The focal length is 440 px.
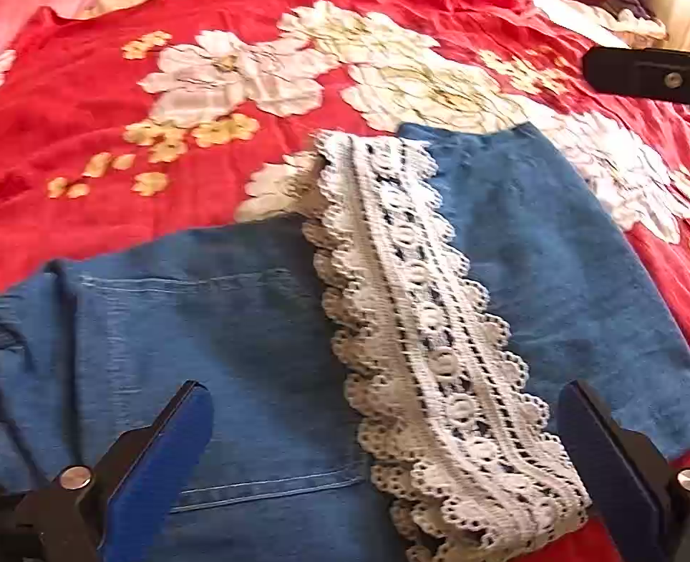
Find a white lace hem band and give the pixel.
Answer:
[433,343]

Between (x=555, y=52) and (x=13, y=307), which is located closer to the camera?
(x=13, y=307)

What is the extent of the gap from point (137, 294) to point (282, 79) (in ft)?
0.723

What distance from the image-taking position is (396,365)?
16.7 centimetres

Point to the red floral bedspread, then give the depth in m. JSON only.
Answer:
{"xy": [152, 84], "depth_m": 0.307}

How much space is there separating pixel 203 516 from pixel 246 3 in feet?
1.563

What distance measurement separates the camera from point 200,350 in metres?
0.172

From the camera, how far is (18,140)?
0.267m

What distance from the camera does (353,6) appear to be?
0.431 meters

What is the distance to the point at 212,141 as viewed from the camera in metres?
0.274

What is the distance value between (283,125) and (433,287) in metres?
0.168

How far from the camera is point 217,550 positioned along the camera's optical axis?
0.116 metres

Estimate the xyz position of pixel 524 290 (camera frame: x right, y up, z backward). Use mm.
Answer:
(86, -5, -199)

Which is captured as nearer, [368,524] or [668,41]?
[368,524]

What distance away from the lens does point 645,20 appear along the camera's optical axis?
109.7cm

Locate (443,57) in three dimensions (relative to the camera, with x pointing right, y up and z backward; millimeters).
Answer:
(92, 214, -377)

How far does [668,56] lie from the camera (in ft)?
0.334

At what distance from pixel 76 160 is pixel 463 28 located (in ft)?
1.403

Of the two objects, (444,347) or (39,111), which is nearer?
(444,347)
